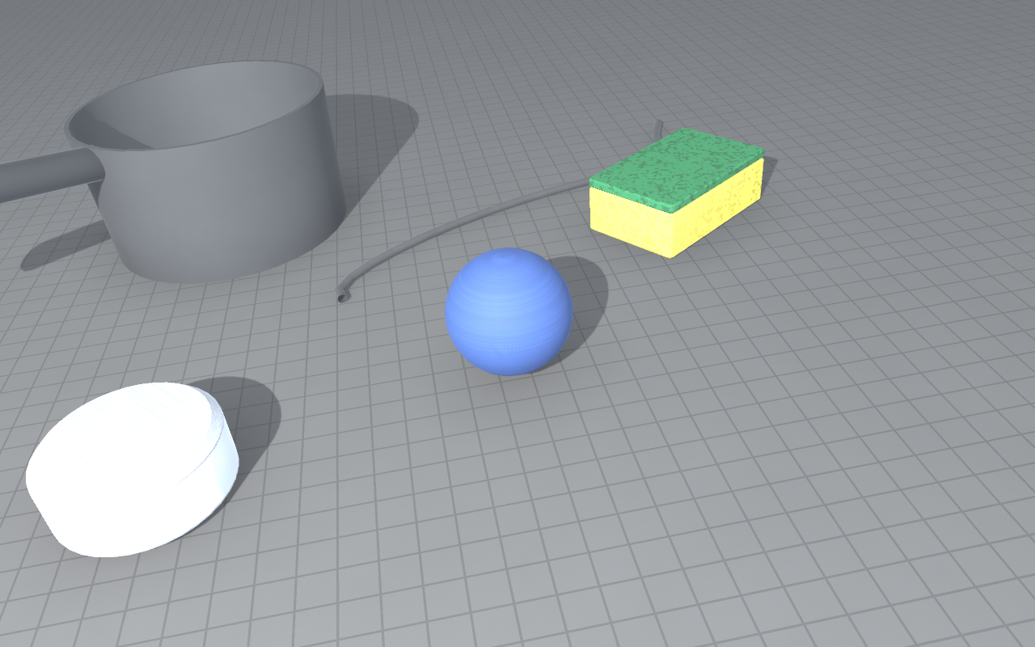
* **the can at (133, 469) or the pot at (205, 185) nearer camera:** the can
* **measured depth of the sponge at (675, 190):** 52.2 cm
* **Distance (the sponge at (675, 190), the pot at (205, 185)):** 29.1 cm
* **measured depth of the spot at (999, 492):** 35.2 cm
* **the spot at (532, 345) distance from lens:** 40.8 cm
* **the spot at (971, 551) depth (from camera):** 32.9 cm
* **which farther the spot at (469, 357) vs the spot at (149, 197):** the spot at (149, 197)
